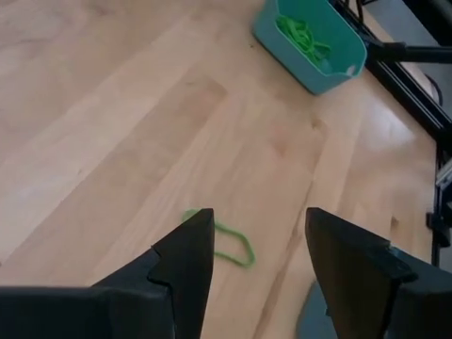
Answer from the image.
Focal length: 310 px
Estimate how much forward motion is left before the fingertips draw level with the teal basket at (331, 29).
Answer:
Roughly 382mm.
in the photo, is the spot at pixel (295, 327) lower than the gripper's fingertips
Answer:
Yes.
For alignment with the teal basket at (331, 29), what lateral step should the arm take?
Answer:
From here, 134mm to the right.
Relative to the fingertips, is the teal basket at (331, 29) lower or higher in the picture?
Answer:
The teal basket at (331, 29) is higher in the picture.
